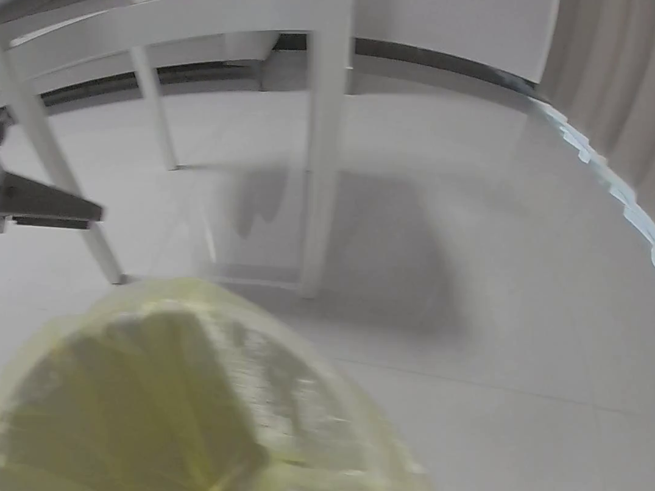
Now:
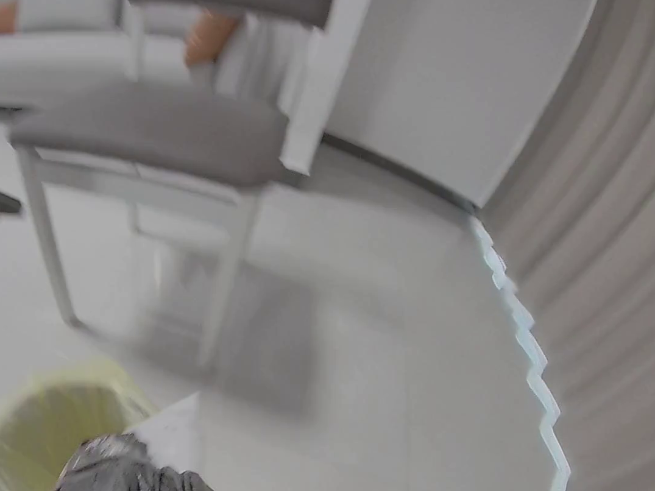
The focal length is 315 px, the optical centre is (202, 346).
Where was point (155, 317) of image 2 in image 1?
[225, 250]
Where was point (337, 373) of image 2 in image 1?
[476, 275]
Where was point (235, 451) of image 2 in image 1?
[383, 402]
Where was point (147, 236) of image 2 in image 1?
[190, 169]
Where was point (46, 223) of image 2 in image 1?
[48, 141]
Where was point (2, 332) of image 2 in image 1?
[37, 316]
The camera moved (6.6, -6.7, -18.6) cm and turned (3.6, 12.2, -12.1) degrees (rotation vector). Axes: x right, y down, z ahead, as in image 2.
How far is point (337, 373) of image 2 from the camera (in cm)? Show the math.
Match in image 1: (476, 275)
Lens distortion: too large to triangulate
Depth by eye ≈ 72.5 cm
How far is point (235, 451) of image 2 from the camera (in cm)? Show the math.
Match in image 1: (383, 402)
Lens distortion: too large to triangulate
Depth by eye ≈ 59.4 cm
